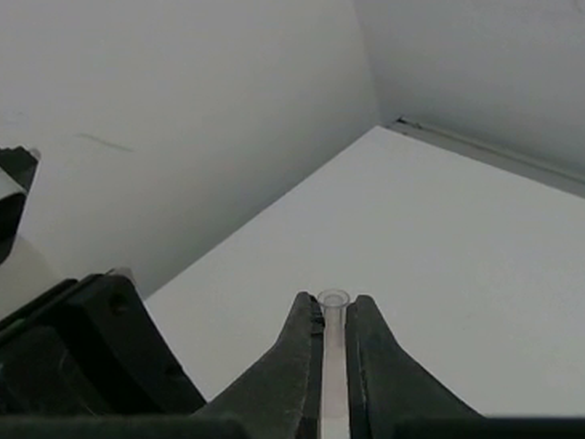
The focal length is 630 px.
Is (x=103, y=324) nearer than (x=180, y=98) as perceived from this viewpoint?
Yes

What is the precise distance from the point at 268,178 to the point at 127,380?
782 mm

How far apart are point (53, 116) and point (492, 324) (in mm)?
550

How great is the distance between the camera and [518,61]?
0.781 m

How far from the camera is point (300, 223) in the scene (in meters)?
0.839

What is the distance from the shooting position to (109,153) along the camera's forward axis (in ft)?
2.689

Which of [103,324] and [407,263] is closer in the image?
[103,324]

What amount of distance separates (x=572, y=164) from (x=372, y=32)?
1.228 ft

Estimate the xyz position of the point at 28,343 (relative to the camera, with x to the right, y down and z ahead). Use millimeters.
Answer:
(-83, 39, 206)

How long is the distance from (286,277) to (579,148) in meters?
0.407

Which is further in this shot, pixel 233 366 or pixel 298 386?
pixel 233 366

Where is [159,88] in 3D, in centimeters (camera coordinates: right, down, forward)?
(-17.1, -16.9, 83.0)

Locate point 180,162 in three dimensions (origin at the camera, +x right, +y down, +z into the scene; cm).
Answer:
(-15.4, -7.9, 88.7)

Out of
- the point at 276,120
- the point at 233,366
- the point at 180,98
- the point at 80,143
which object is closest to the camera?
the point at 233,366

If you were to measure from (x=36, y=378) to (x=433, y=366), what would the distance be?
467mm

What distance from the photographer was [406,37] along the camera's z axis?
92.4 centimetres

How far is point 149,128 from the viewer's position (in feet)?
2.762

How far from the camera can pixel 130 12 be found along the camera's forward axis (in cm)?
77.0

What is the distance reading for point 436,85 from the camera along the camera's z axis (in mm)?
927

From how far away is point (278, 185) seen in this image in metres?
1.009

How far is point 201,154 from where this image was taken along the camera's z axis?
0.903 meters

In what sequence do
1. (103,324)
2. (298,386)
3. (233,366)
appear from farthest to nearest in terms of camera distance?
(233,366) → (103,324) → (298,386)

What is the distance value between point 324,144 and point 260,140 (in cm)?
13.2
